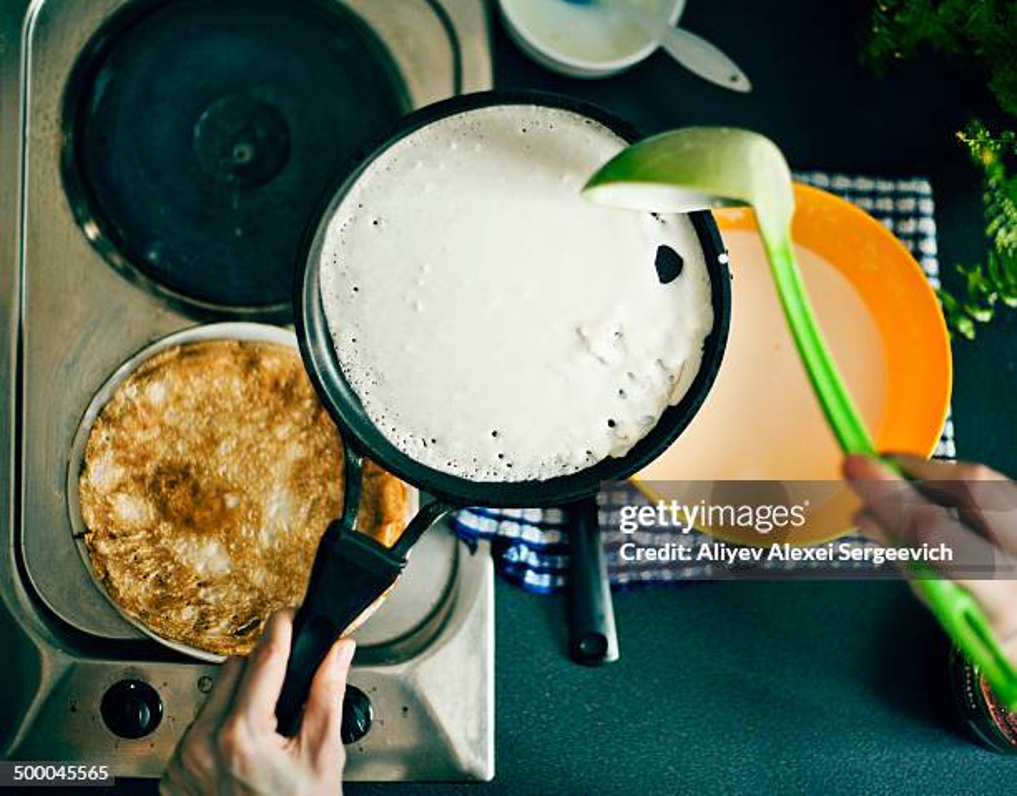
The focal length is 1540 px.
Measured from the camera, the cooked crepe at (x=216, y=491) sits behind the frying pan at (x=381, y=565) by 152 mm.
From the viewpoint, the spot at pixel (x=901, y=127) is farther than the spot at pixel (x=353, y=364) by approximately 245 mm.
The nearer to the camera, of the spot at pixel (x=851, y=103) and the spot at pixel (x=630, y=165), is the spot at pixel (x=630, y=165).
